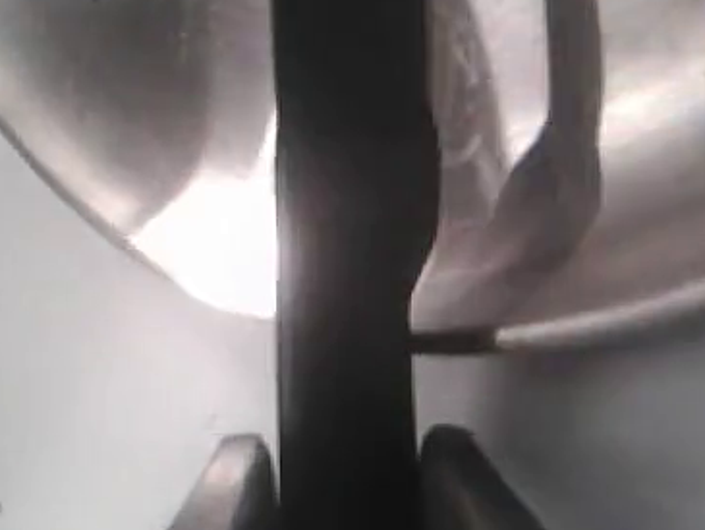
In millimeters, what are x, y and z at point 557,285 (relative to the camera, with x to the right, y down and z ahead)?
(25, 3, 117)

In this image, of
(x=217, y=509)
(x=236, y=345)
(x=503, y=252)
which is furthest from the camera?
(x=236, y=345)

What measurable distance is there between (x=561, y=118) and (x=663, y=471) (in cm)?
4.3

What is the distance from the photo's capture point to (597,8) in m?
0.11

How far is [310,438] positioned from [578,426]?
3.4 centimetres

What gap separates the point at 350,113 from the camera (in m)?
0.11

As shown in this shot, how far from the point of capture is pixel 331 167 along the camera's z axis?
111mm

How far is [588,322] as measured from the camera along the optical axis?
11.5 cm

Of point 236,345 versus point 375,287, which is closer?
point 375,287

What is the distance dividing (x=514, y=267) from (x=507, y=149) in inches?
0.58

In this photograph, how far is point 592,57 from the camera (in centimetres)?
11.1

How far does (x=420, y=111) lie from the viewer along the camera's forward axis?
0.371ft

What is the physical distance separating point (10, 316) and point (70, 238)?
0.03 m

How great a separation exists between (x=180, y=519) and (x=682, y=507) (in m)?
0.06

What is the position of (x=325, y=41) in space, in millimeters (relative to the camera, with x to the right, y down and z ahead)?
(-3, -26, 112)

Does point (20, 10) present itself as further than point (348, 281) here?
Yes

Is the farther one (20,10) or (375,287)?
(20,10)

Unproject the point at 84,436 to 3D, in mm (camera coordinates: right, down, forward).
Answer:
(-57, 36, 199)

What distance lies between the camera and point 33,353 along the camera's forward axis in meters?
0.21

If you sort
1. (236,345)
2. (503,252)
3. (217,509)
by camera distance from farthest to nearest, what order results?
(236,345) → (503,252) → (217,509)

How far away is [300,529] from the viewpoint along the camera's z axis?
4.26 inches

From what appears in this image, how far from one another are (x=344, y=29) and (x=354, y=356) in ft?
0.12

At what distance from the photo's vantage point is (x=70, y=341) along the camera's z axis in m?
0.20
